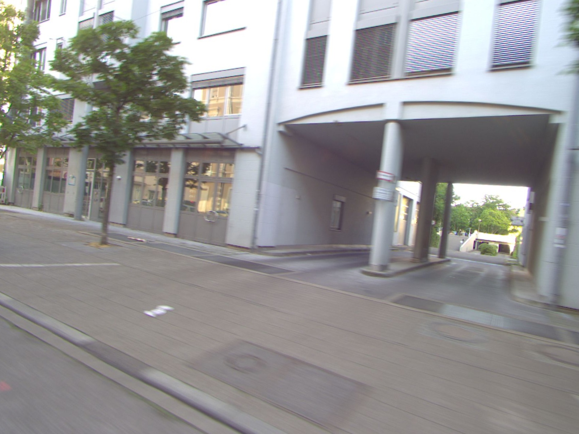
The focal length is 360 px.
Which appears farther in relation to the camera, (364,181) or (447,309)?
(364,181)

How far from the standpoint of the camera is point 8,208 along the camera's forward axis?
20133mm

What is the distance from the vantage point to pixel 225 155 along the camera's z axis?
43.0ft

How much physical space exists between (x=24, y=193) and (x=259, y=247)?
62.8 feet

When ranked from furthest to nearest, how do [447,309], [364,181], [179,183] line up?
[364,181] > [179,183] > [447,309]

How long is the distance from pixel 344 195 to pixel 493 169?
21.3 feet

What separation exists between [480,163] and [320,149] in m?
6.35

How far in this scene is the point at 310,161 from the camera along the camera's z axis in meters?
14.3

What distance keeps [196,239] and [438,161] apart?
402 inches

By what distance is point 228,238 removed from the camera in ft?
41.3

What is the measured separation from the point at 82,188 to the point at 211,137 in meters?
7.49

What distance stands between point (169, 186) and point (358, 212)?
9.88 meters

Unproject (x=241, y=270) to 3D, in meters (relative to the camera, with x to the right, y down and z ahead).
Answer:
(-1.12, 1.20, 8.28)

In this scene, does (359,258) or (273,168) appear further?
(359,258)

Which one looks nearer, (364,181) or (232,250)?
(232,250)

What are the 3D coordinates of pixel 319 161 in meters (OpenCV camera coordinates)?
(1.26, -2.24, 14.92)

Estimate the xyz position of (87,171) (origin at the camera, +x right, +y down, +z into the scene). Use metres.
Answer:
(-9.99, -2.15, 17.90)

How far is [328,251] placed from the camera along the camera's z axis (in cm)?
1528

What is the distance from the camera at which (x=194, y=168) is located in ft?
62.8

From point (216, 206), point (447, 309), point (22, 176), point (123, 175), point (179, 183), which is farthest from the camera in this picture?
point (22, 176)

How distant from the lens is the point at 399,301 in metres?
6.90

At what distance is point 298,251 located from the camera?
1322cm

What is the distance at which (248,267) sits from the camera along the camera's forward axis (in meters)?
8.86
